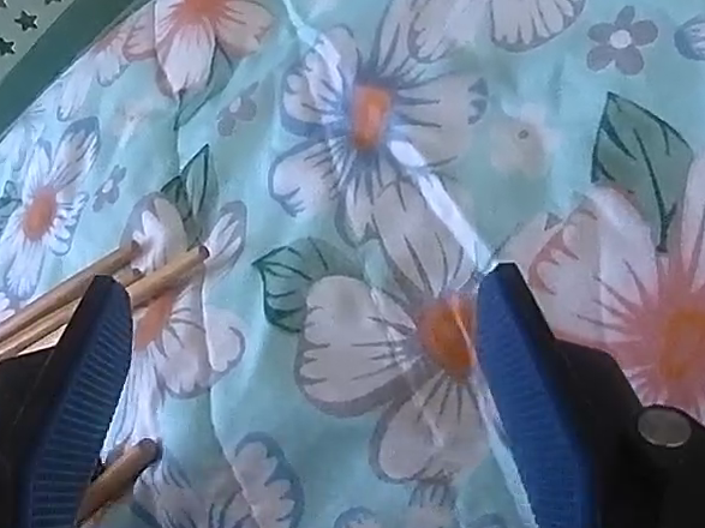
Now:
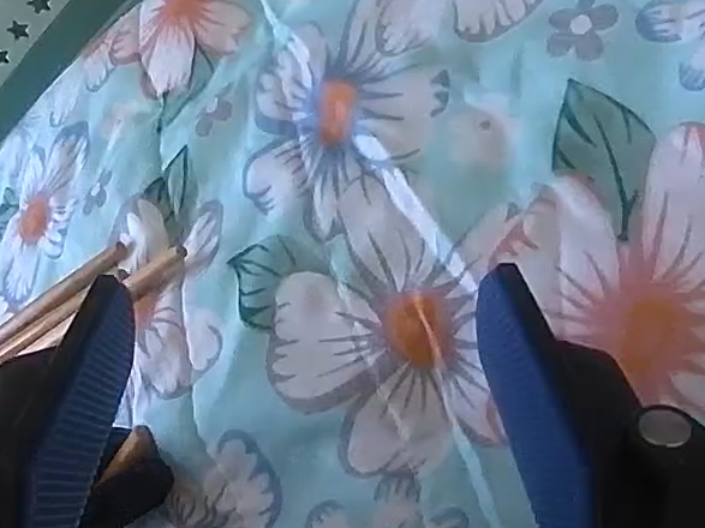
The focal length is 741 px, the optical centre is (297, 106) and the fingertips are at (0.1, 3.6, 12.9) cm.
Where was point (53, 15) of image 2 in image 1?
[63, 6]
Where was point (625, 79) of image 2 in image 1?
[664, 94]
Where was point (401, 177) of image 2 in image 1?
[438, 183]
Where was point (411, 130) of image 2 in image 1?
[448, 137]
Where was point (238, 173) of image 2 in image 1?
[264, 175]
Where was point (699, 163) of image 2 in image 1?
out of view
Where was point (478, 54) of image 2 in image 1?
[516, 64]
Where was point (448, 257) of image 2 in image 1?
[487, 264]
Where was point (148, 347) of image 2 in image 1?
[165, 348]
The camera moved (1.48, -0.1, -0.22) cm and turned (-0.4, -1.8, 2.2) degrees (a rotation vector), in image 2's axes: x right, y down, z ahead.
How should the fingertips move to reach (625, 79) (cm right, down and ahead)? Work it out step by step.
Same point in image 1: (664, 94)
Lens distortion: too large to triangulate
Depth by eye: about 15.0 cm
Right of the camera: about 7.1 cm
Down from the camera: about -0.6 cm
Offset = (right, down, depth) - fingertips = (7.1, -0.6, 15.0) - (0.1, 3.6, 12.9) = (7.0, -4.2, 2.1) cm
Between the fingers? no
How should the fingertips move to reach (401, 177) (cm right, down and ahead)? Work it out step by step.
Same point in image 1: (438, 183)
Lens distortion: small
Without the rotation = (438, 183) rotated by (0.4, 1.8, -2.2) degrees = (465, 172)
Disparity in x = 465 - 401 = 64 px
Pixels from centre = 465 - 297 = 168 px
Depth = (focal length * move right - pixels from centre * move ahead) / disparity = (741 * 1.48 - 168 * (-0.22)) / 64 = (1096.68 - (-36.96)) / 64 = 1133.64 / 64 = 17.7 cm
Right of the camera = (x - centre x) * depth / focal length = (401 - 297) * 17.7 / 741 = 2.5 cm
Down from the camera = (y - centre y) * depth / focal length = (177 - 106) * 17.7 / 741 = 1.7 cm
Offset = (right, down, depth) - fingertips = (2.5, 1.7, 17.7) - (0.1, 3.6, 12.9) = (2.4, -1.9, 4.8) cm
Between the fingers? no
